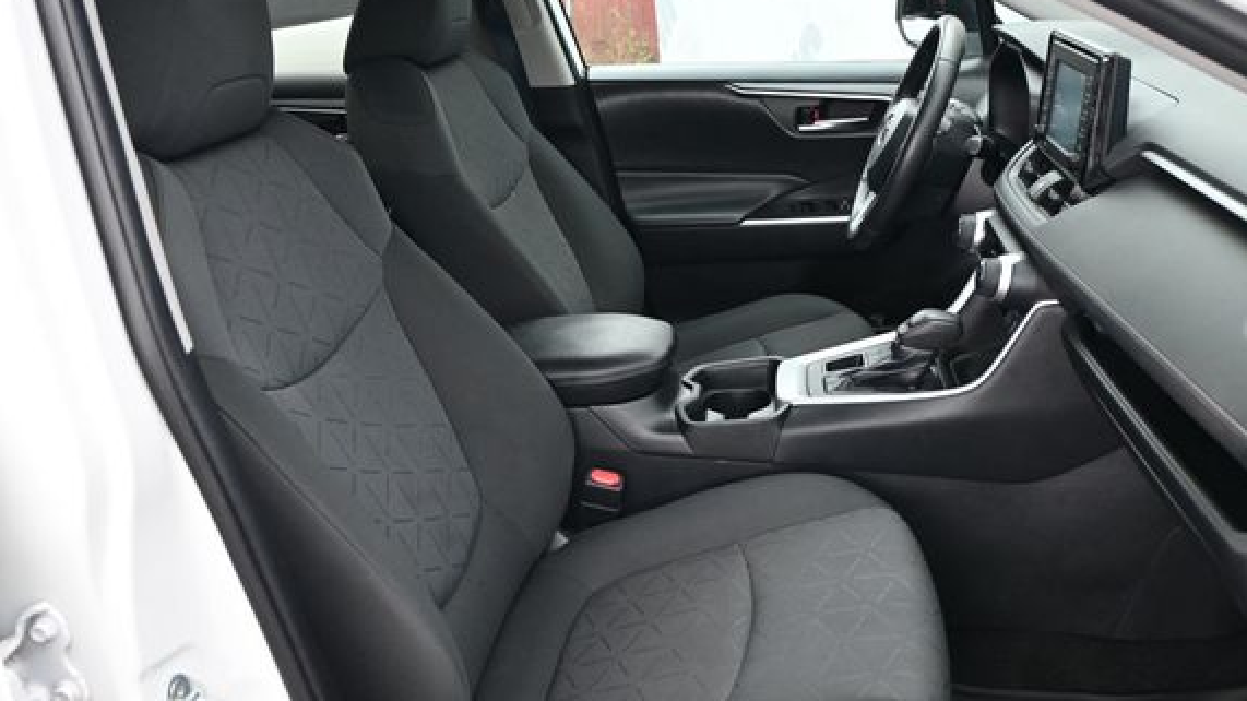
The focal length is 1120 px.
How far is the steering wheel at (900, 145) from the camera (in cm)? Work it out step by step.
Endpoints: (956, 16), (859, 247)
Physical span ≈ 38.2 cm
Apparent span = √((956 − 859)² + (247 − 16)²) = 251 px
Depth = focal length × physical span / apparent span = 1120 × 38.2 / 251 = 170.5 cm
